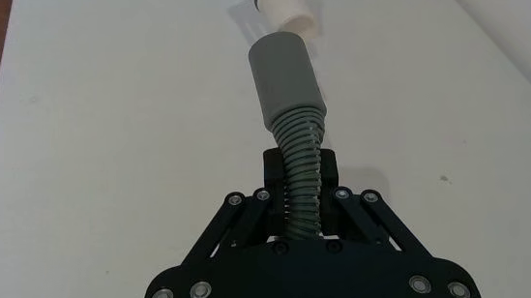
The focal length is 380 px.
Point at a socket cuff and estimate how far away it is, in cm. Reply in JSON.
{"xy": [284, 82], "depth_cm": 17.0}
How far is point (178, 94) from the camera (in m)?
0.327
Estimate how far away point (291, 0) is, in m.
0.181
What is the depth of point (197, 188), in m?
0.277
